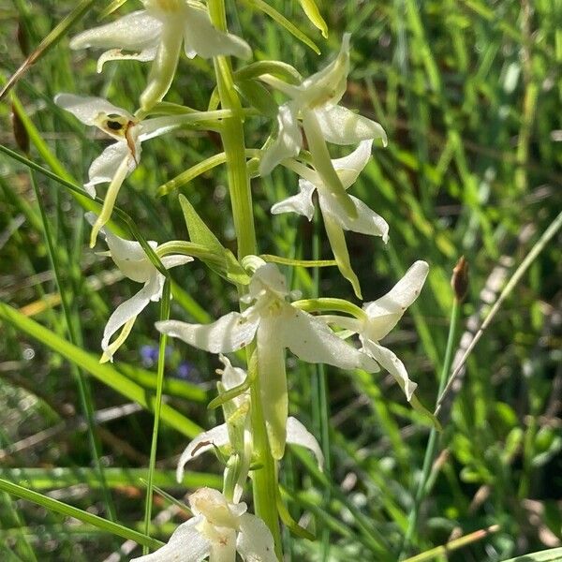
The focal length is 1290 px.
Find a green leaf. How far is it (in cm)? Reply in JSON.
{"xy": [212, 244], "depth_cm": 12.5}
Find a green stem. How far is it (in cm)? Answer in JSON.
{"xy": [74, 341], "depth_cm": 15.1}
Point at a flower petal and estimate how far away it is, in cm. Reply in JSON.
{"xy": [273, 384], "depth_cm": 12.1}
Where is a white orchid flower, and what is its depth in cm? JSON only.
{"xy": [273, 343], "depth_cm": 12.3}
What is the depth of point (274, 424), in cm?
12.1
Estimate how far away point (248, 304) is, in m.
0.127
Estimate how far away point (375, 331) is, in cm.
13.2
